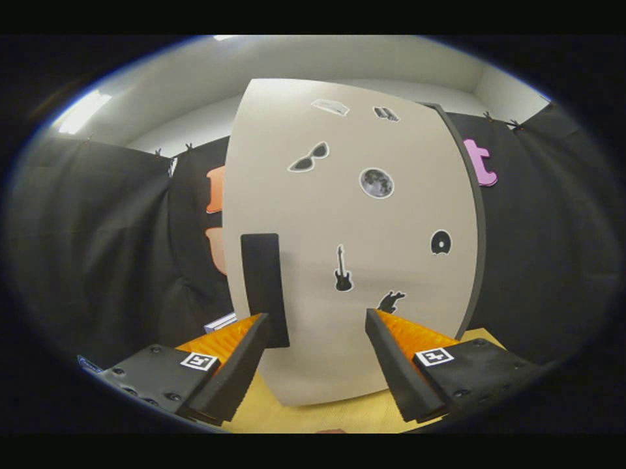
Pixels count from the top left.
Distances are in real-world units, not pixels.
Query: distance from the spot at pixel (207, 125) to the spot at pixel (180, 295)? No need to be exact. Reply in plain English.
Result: Estimated: 201 cm.
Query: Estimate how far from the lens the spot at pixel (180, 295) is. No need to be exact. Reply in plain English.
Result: Roughly 104 cm.
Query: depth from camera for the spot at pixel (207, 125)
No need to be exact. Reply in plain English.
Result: The spot at pixel (207, 125) sits about 185 cm away.
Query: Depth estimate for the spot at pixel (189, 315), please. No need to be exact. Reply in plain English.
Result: 102 cm.
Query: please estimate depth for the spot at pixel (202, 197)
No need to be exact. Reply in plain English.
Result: Estimated at 110 cm.
